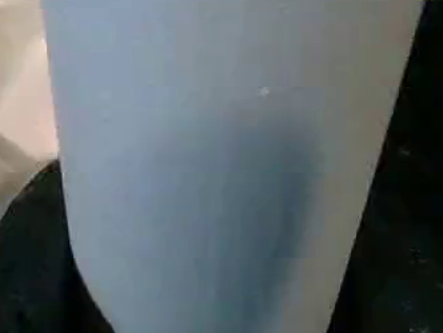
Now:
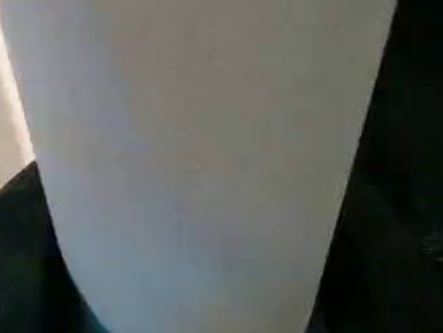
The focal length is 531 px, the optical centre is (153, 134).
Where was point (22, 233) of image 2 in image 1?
on the gripper
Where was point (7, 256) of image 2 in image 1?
on the gripper
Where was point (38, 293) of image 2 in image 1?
on the gripper
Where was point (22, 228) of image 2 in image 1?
on the gripper
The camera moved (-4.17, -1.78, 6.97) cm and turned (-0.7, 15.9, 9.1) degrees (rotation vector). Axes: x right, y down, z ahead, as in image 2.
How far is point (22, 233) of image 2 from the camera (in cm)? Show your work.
In image 1: it moves with the camera, so can't triangulate
Estimated depth ~ 6.9 cm
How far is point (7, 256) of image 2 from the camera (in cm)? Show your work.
In image 1: it moves with the camera, so can't triangulate
Estimated depth ~ 6.6 cm
